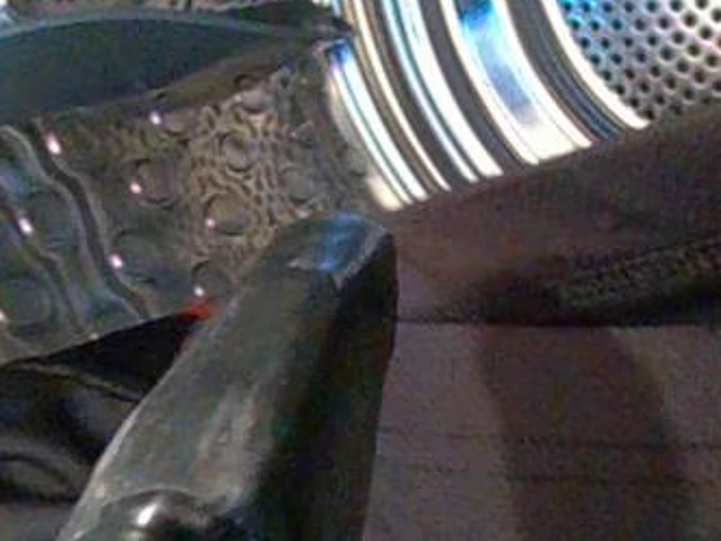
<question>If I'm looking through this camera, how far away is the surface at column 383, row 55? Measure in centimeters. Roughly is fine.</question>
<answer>about 58 cm</answer>
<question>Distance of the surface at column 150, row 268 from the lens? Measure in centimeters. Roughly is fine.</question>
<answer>about 46 cm</answer>
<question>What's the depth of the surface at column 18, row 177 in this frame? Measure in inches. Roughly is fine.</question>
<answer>about 15 in</answer>
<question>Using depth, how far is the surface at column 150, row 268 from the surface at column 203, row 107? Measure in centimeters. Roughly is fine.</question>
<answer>about 10 cm</answer>
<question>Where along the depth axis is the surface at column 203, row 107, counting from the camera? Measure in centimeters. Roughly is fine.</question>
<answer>about 50 cm</answer>
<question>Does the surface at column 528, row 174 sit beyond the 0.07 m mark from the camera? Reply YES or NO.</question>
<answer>YES</answer>
